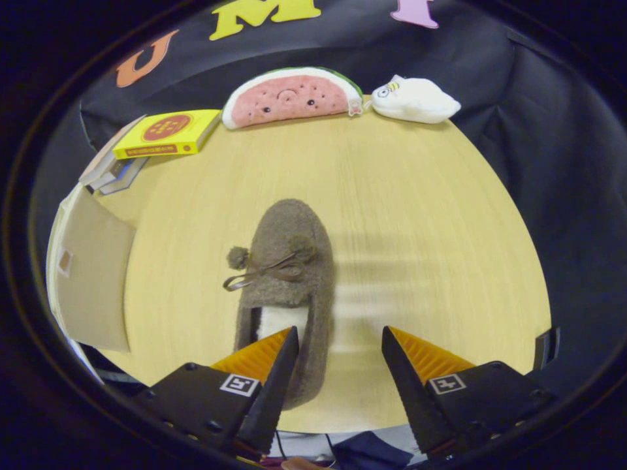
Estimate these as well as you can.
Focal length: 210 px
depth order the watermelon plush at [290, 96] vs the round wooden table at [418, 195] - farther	the watermelon plush
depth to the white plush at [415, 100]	301mm
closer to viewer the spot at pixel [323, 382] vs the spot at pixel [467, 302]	the spot at pixel [323, 382]
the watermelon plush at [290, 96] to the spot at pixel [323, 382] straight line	517mm
